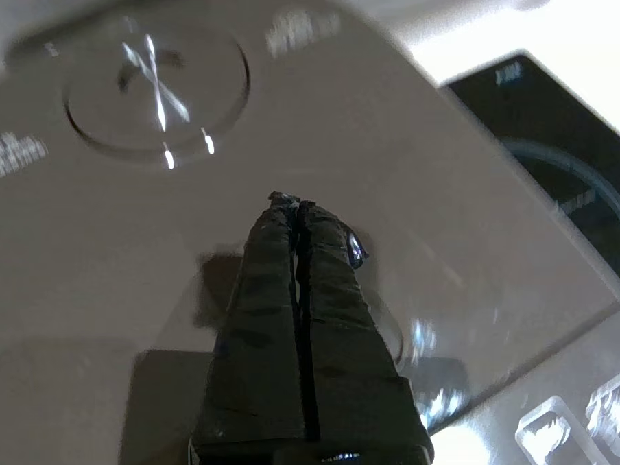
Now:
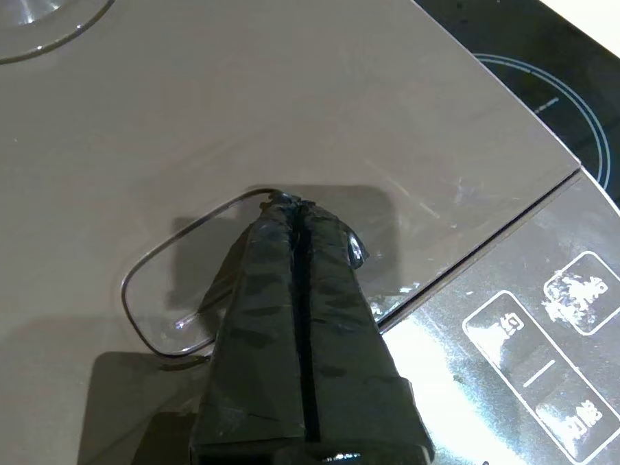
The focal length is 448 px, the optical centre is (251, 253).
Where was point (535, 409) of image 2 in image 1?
out of view
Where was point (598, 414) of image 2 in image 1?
out of view
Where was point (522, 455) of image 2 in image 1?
out of view
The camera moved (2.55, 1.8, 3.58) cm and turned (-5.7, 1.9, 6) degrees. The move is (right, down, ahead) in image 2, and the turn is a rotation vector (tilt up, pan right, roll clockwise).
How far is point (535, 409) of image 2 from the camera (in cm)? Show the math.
Same point in image 1: out of view, so can't triangulate
Estimated depth ≈ 13.2 cm
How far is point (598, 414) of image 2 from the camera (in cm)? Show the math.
Same point in image 1: out of view, so can't triangulate
Estimated depth ≈ 13.2 cm
